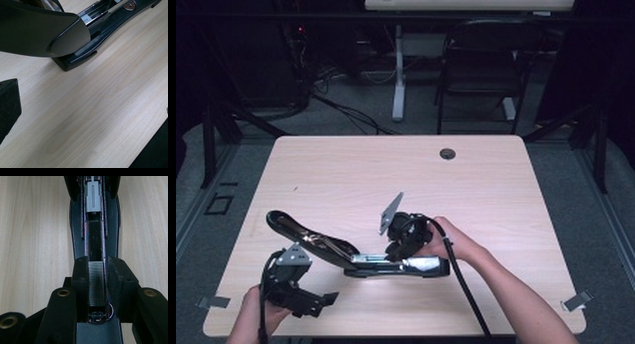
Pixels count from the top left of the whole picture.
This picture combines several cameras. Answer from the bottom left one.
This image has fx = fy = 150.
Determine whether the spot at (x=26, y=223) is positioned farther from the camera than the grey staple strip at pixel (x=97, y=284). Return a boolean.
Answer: True
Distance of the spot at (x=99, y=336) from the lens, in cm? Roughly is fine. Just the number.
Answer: 13
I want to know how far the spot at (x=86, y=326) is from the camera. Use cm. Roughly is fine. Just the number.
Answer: 13
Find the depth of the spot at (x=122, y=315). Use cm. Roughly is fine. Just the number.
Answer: 8
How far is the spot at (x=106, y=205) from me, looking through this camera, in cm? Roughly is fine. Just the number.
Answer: 14
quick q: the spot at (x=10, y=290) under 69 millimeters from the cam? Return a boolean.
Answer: False
